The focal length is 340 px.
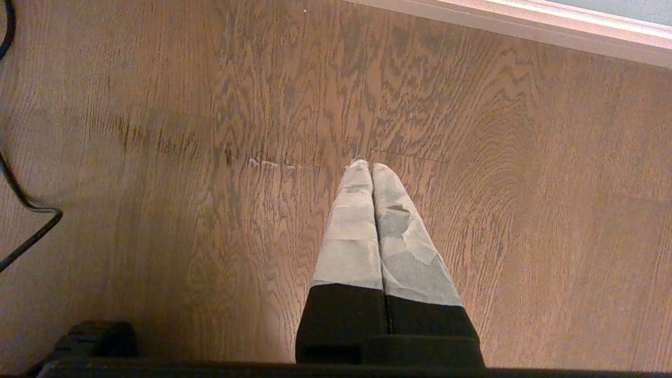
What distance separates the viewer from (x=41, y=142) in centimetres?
55.1

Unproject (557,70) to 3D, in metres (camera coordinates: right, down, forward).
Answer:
(0.376, -0.205, 0.577)

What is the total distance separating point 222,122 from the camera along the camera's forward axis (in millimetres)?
561

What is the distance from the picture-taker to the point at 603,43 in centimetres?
55.0

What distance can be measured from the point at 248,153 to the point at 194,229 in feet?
0.523

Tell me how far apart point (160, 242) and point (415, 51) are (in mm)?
538

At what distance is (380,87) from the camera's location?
56.7 cm

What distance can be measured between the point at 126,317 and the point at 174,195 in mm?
232

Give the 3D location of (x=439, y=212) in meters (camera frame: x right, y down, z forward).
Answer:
(0.176, 0.040, 0.590)

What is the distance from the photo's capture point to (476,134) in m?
0.581

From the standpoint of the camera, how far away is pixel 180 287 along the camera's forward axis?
1.906 feet

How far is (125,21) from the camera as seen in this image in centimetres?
54.1

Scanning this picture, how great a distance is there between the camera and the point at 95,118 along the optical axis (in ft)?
1.811

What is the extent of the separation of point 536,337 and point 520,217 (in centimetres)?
22.5

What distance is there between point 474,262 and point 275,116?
1.411ft

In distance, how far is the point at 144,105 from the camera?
55.4cm

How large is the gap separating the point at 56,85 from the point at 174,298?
15.81 inches

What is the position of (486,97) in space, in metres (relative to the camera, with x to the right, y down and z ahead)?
(0.254, -0.157, 0.576)
